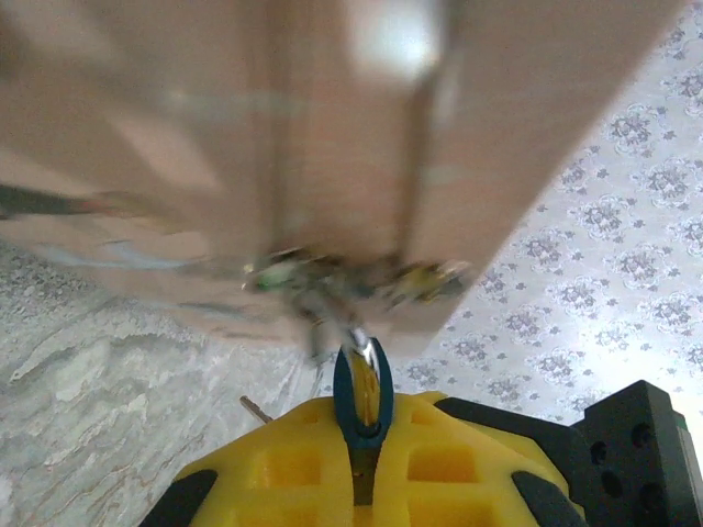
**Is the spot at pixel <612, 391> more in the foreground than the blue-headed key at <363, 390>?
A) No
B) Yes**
A) No

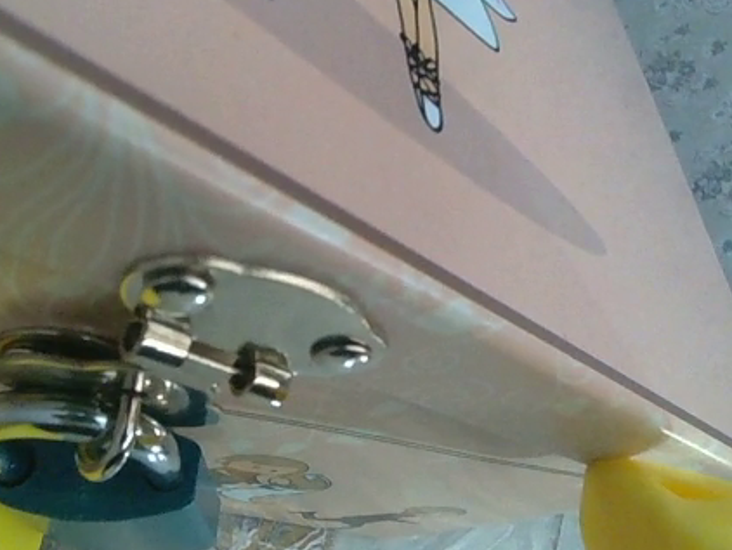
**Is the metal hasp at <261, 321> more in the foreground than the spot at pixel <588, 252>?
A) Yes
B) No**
A) Yes

